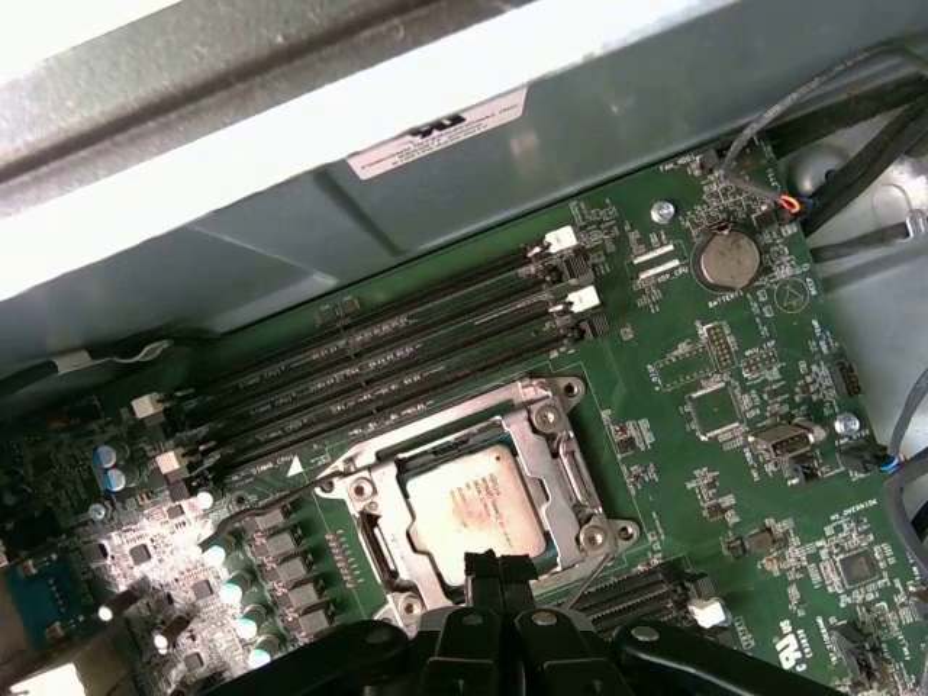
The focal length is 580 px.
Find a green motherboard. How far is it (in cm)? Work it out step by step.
Pixel: (645, 315)
Opposite edges: (23, 421), (867, 422)
Apparent size = √((867 - 23)² + (422 - 421)²) = 844 px
Physical size ≈ 30.6 cm
Distance from the camera = focal length · physical size / apparent size = 580 · 30.6 / 844 = 21.0 cm
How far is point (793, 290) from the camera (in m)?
0.202
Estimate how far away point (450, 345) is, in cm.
20.2
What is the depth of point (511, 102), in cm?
9.3
